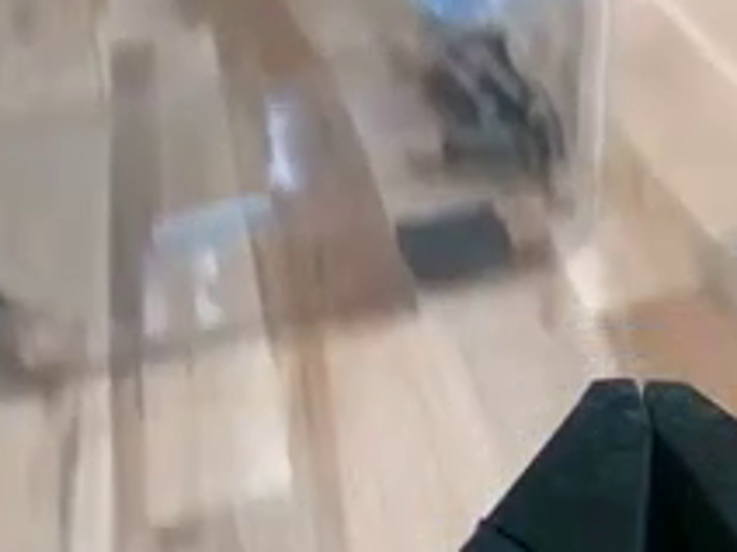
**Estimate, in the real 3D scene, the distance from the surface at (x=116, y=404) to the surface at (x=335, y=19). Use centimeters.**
23.0

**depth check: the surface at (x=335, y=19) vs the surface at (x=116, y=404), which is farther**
surface at (x=335, y=19)

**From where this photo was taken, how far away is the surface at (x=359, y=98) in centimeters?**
43.4

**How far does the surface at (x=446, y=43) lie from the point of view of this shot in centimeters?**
45.8

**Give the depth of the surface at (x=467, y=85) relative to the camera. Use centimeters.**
42.9

